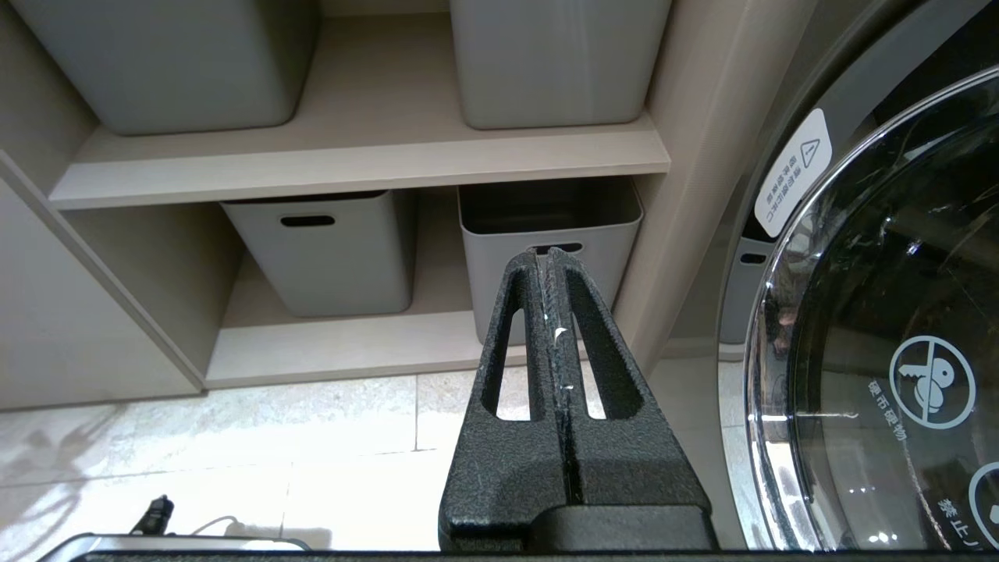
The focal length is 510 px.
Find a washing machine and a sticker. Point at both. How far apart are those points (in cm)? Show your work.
Washing machine: at (858, 318), depth ≈ 37.1 cm
Sticker: at (802, 161), depth ≈ 34.0 cm
Offset across the image ≈ 12.5 cm
Depth offset = 37.1 - 34.0 = 3.1 cm
Total distance = √(offset across the image² + depth offset²) = √(12.5² + 3.1²) = 12.9 cm
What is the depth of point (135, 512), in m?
0.75
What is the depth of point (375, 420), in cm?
84.8
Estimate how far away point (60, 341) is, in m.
0.71
